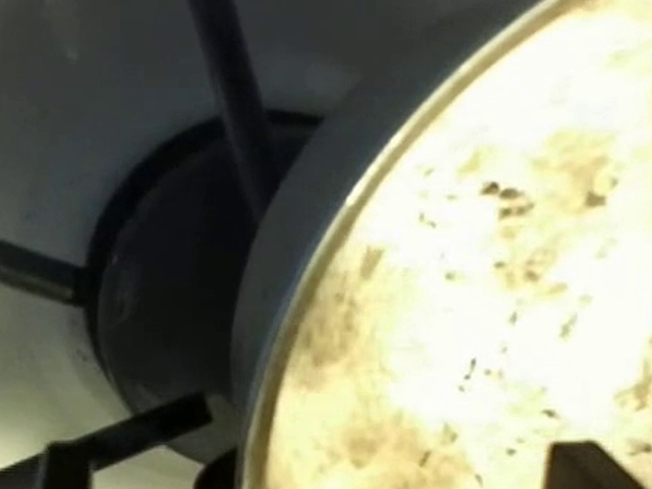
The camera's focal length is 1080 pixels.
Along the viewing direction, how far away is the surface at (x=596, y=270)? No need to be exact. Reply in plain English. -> 227 mm.
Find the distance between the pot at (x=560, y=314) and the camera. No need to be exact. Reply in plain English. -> Approximately 227 mm.
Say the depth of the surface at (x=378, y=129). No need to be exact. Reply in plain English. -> 149 mm.
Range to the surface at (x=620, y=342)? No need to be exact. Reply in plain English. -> Around 233 mm.
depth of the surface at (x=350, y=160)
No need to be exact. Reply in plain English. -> I'd estimate 151 mm.
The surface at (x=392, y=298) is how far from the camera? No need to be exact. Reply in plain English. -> 214 mm or so.
